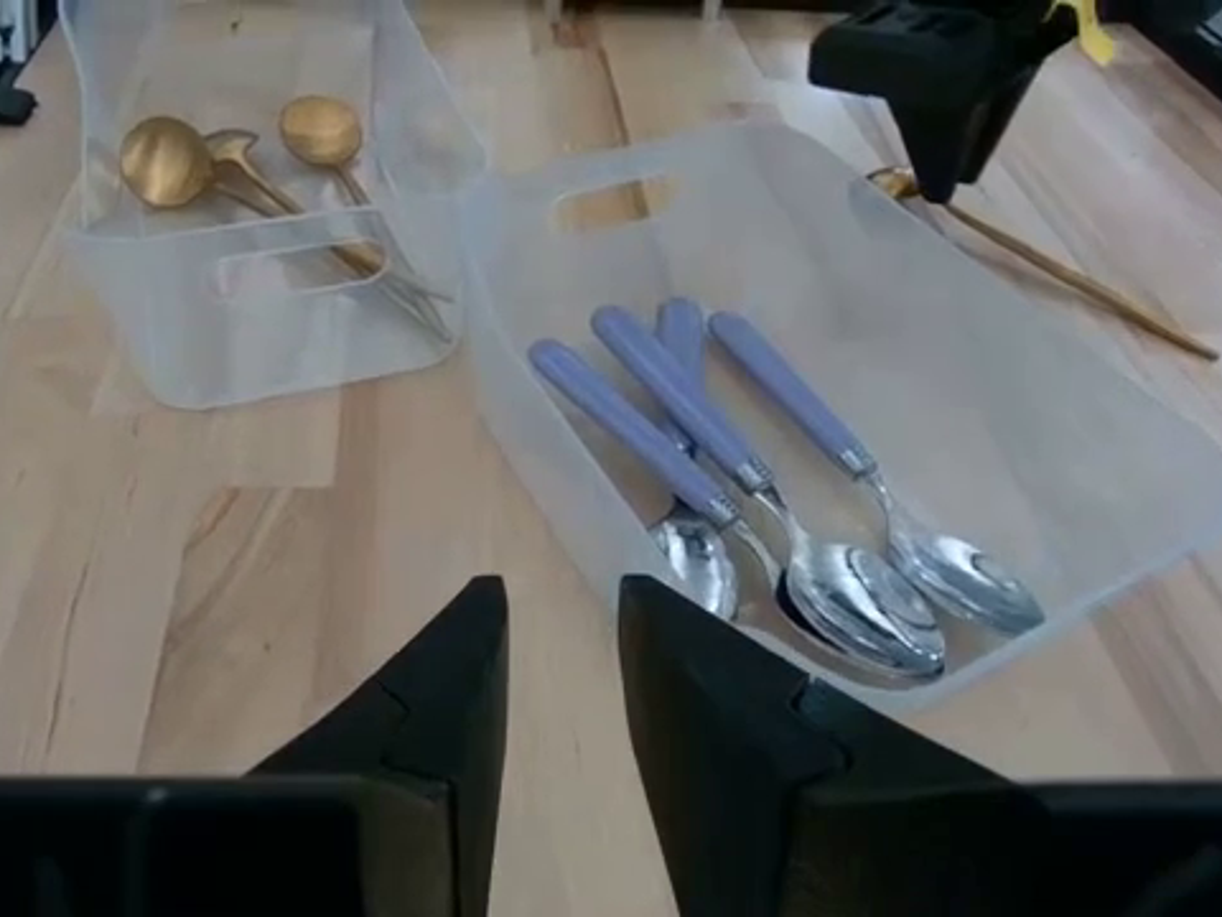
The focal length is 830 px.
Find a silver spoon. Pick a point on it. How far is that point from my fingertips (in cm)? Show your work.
Where the fingertips would meet: pixel (580, 603), depth ~ 10.9 cm
Silver spoon: pixel (955, 574), depth ~ 26.5 cm
Ahead = object depth - fingertip depth = 26.5 - 10.9 = 15.6 cm
Right of the fingertips ~ 13.7 cm
Down from the fingertips ~ 1.7 cm
Distance = sqrt(ahead**2 + right**2 + down**2) = sqrt(15.6**2 + 13.7**2 + 1.7**2) = 20.8 cm
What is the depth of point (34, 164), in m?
0.41
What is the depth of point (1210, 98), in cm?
53.4
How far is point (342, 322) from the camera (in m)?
0.30
